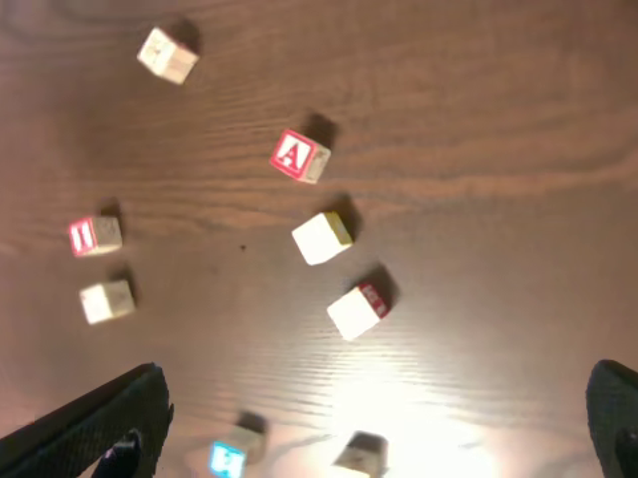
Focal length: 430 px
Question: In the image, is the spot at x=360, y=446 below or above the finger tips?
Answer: below

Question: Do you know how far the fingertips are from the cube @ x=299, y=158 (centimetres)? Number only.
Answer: 25.7

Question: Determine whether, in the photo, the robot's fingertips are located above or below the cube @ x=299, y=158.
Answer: below

